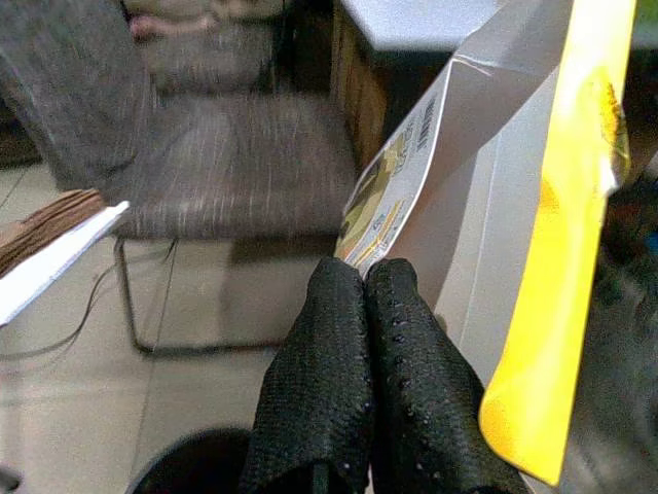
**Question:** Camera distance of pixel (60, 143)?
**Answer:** 52.3cm

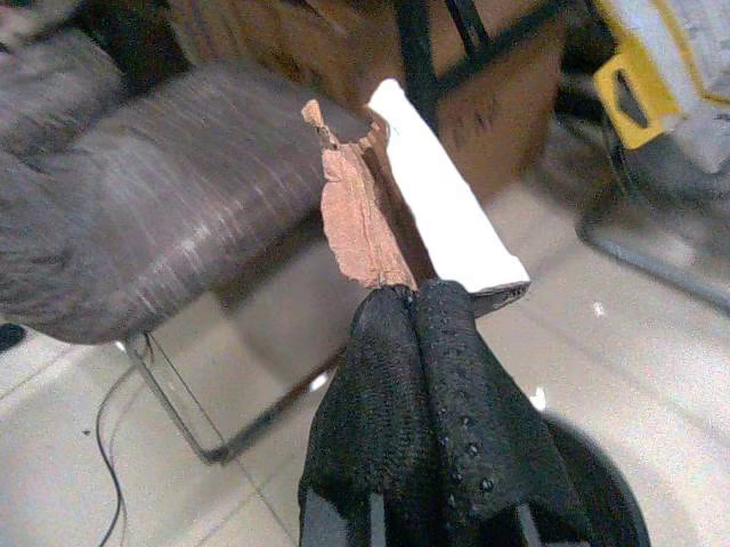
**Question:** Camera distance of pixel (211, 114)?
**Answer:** 65.0cm

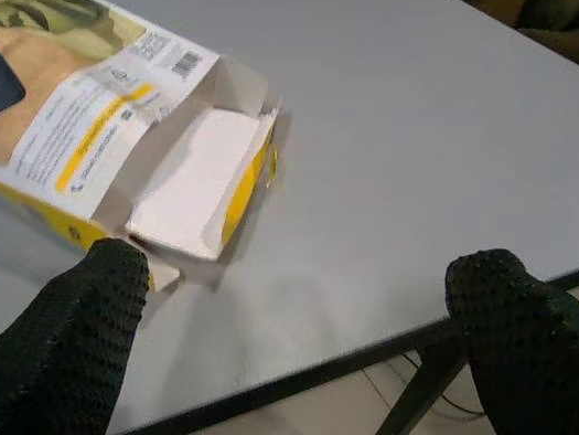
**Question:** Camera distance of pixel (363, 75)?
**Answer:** 26.5cm

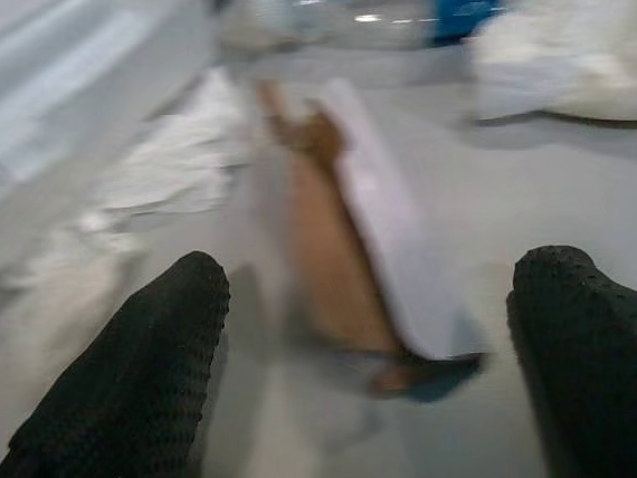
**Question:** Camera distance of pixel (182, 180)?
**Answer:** 14.0cm

